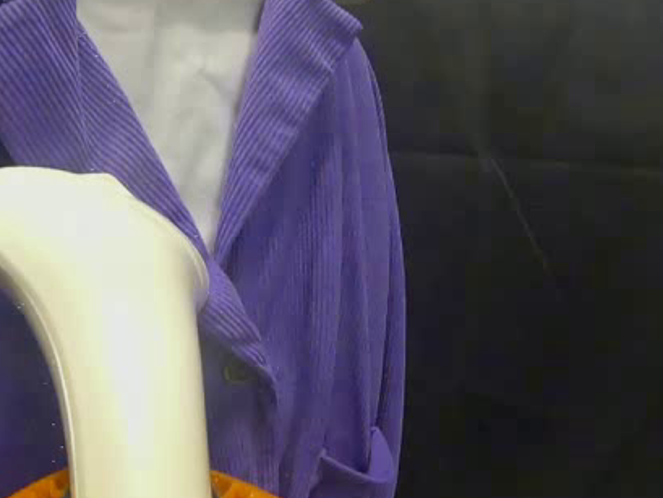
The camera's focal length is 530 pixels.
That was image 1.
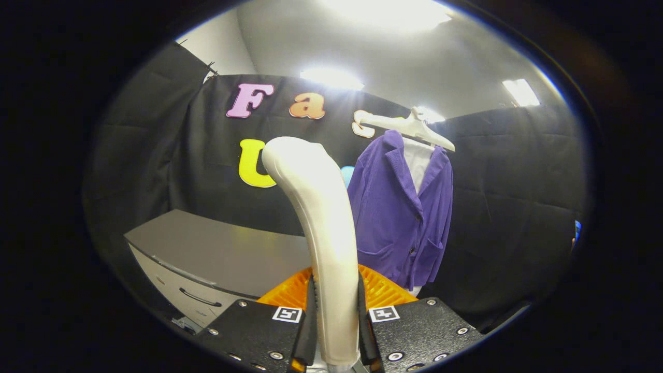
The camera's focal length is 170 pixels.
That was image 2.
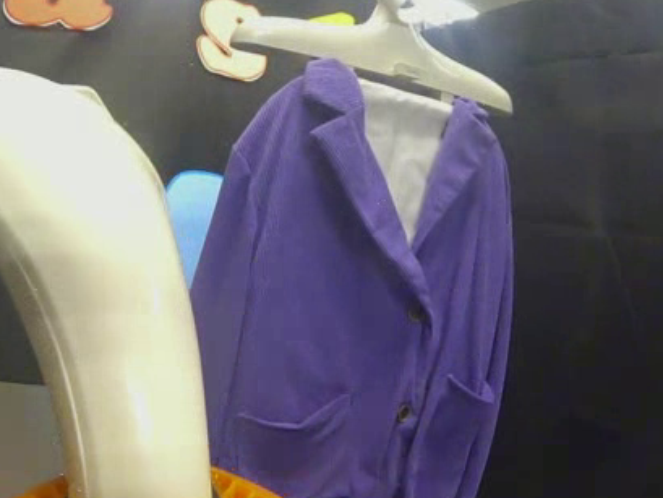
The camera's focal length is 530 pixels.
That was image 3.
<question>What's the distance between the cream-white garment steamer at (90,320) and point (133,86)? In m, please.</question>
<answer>0.842 meters</answer>
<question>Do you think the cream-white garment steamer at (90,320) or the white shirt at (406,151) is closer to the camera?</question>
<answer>the cream-white garment steamer</answer>
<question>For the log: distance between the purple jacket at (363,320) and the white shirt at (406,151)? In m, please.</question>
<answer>0.132 meters</answer>
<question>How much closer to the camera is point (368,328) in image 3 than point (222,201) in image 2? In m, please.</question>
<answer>0.281 meters</answer>
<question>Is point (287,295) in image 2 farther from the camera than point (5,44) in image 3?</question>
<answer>nope</answer>
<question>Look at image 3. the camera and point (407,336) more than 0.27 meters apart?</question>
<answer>yep</answer>
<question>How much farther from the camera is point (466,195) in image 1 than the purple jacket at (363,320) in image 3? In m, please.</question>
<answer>0.477 meters</answer>
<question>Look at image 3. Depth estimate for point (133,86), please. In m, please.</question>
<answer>0.822 meters</answer>
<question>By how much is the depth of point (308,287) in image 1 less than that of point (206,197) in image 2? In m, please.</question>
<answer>0.271 meters</answer>
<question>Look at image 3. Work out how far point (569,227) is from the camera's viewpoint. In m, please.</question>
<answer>0.819 meters</answer>
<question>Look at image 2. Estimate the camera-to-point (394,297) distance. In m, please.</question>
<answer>0.080 meters</answer>
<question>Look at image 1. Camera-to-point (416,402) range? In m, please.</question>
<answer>0.841 meters</answer>
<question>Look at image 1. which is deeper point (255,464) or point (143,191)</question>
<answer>point (255,464)</answer>
